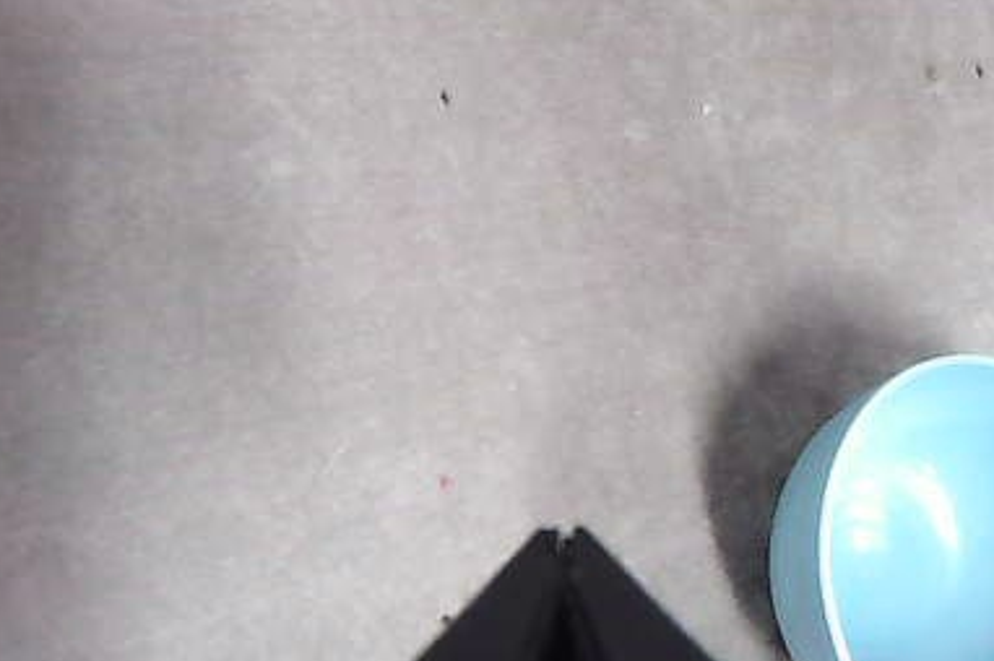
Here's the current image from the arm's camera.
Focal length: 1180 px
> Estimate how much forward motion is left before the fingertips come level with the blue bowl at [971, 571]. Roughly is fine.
I'd say 22cm.
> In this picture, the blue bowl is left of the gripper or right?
That's right.
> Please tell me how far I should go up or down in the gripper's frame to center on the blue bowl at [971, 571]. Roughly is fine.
It's 13cm down.
